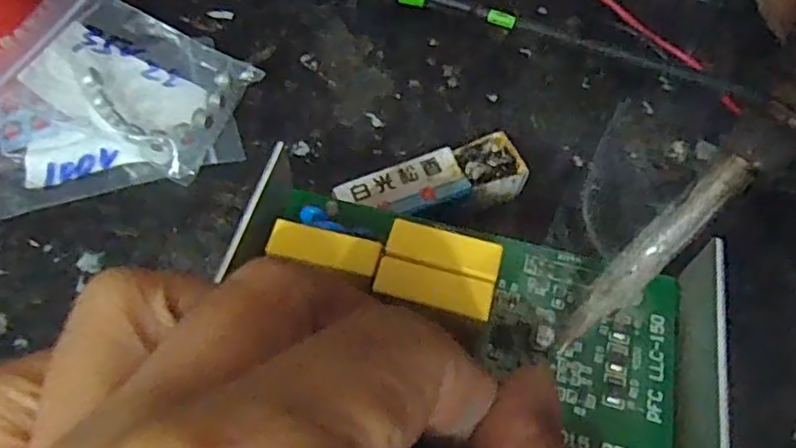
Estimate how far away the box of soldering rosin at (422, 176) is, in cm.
22.9
